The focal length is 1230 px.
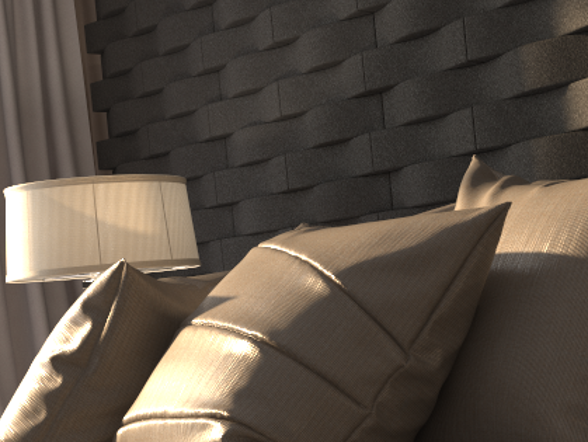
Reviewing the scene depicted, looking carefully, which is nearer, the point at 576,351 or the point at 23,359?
the point at 576,351

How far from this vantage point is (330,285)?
5.39 feet

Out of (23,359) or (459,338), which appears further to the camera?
(23,359)

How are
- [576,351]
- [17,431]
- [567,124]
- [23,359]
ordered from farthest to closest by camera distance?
1. [23,359]
2. [567,124]
3. [17,431]
4. [576,351]

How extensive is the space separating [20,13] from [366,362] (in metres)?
3.18

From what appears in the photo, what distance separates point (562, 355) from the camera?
157 cm

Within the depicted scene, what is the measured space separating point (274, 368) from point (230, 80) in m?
2.15

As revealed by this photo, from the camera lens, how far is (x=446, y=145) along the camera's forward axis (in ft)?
9.45

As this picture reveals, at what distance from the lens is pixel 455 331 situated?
1659mm

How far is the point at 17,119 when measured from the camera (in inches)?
171

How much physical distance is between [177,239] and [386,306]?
5.28 ft

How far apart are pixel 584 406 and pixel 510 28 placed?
1319 mm

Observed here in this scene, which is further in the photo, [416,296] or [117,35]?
[117,35]

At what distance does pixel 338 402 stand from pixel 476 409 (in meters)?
0.20

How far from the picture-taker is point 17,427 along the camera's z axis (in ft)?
6.49

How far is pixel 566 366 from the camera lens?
156 centimetres

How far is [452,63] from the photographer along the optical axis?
2.82 metres

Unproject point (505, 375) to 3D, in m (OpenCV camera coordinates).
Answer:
(0.28, 0.20, 1.61)

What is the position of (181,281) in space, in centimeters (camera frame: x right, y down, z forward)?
(-18, 10, 216)

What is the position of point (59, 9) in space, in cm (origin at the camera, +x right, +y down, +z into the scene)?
(-78, -73, 457)

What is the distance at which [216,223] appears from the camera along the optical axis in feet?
12.6

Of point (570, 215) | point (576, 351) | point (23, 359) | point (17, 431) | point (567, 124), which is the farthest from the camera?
point (23, 359)

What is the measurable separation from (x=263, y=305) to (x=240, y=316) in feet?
0.11
